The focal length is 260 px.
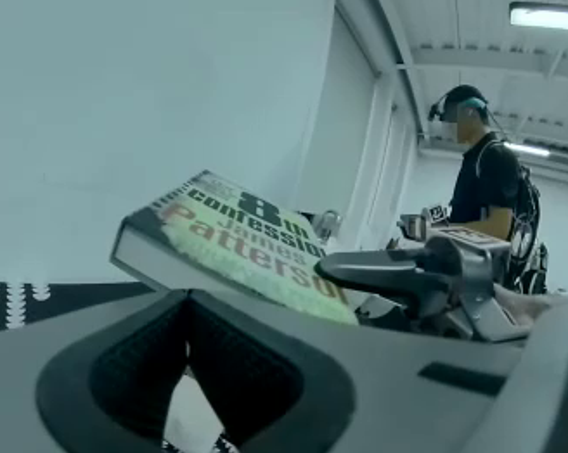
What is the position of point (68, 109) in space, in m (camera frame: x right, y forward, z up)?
(-0.434, 0.374, 0.231)

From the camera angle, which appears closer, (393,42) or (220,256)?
(220,256)

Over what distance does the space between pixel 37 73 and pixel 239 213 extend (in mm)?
487

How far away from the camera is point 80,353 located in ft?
0.182

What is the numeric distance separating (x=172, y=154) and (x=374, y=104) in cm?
206.9

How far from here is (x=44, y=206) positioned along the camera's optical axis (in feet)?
1.345

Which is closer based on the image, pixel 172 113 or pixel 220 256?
pixel 220 256

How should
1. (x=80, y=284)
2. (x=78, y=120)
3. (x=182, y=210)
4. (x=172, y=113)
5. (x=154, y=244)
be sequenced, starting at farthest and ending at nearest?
1. (x=172, y=113)
2. (x=80, y=284)
3. (x=78, y=120)
4. (x=182, y=210)
5. (x=154, y=244)

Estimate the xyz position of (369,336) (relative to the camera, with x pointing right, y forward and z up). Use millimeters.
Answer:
(28, 88, -35)

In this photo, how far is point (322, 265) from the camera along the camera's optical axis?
9.36 inches

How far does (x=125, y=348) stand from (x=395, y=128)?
3158 mm

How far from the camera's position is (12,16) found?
19.4cm

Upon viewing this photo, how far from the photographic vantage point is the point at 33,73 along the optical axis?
0.924 feet

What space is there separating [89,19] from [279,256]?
574 mm

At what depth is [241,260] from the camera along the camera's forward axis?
0.206 meters

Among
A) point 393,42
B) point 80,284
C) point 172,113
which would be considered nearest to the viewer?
point 80,284

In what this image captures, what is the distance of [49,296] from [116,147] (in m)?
0.378

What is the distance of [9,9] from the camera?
0.182 m

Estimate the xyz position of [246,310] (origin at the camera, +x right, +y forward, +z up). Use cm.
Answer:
(-1.3, 9.9, -3.1)

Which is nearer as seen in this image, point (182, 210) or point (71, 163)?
point (182, 210)

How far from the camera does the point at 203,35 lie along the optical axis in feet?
1.789

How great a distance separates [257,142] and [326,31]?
0.610 metres

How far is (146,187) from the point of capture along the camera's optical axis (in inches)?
24.56
